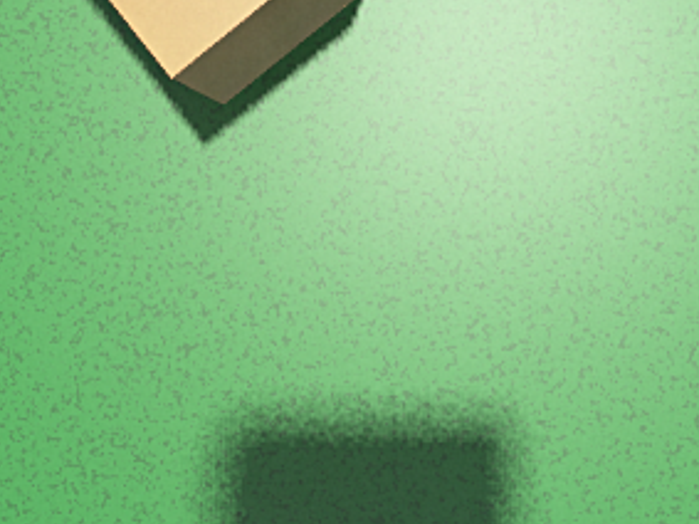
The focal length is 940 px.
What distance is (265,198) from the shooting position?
0.652ft

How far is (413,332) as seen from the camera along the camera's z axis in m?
0.197

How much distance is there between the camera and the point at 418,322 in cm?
19.7

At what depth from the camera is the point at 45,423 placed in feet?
0.675
